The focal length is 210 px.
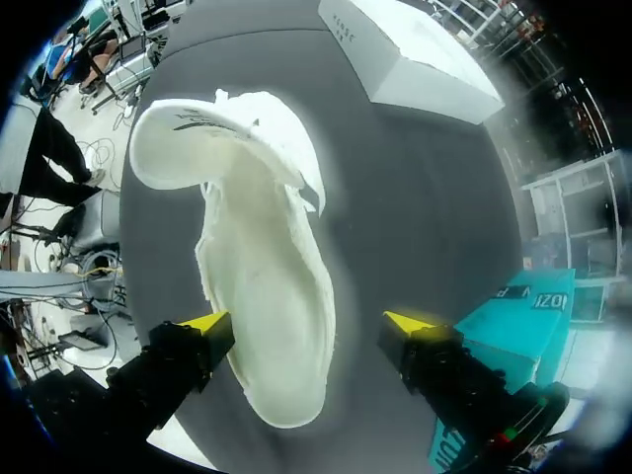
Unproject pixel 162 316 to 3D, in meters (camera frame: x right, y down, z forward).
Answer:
(-0.168, 0.088, 0.184)

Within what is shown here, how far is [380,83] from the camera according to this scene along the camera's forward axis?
21.2 centimetres

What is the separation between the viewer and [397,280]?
0.226 meters

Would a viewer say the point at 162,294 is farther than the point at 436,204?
No

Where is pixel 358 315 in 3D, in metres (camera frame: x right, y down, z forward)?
(0.055, 0.083, 0.215)

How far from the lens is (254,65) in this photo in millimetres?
234

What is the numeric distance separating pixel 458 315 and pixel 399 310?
117mm

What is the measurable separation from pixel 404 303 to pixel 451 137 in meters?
0.293

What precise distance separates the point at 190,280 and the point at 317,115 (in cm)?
25.0

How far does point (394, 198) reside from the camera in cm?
23.6

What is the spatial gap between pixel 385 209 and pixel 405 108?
7.44 inches

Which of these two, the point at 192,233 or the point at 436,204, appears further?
the point at 436,204

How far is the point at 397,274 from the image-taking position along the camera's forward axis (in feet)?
0.743

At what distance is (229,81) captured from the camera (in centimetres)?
22.6

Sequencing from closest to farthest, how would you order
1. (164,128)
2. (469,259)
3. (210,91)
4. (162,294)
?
(164,128) → (162,294) → (210,91) → (469,259)

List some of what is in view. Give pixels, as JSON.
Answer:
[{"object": "shoe", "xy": [262, 267]}, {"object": "shoebox", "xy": [410, 59]}]

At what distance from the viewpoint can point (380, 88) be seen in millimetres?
219

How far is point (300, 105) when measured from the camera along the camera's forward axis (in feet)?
0.767
